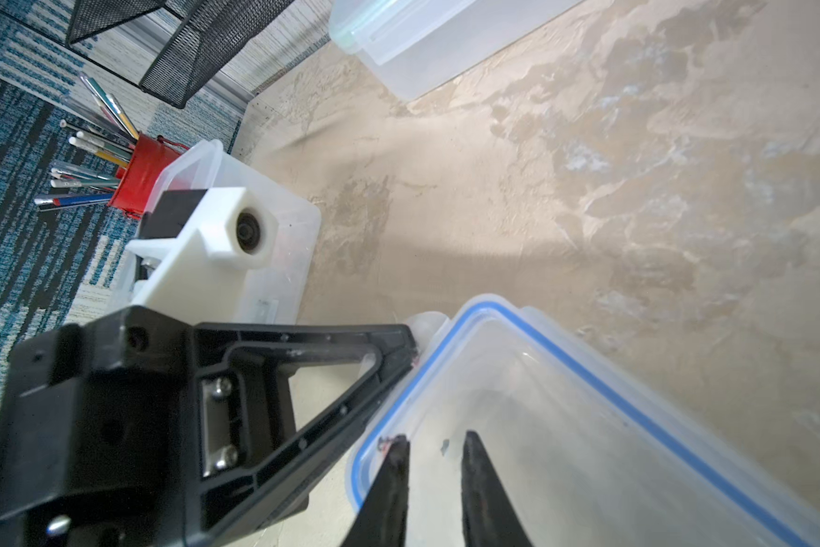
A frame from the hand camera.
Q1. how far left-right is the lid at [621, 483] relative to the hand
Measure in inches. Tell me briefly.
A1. Just about 2.7in to the right.

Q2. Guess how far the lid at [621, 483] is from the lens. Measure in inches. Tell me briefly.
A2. Depth: 4.7in.

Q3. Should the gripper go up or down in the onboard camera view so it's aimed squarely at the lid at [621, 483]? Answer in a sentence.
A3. It has to go down to point at the lid at [621, 483].

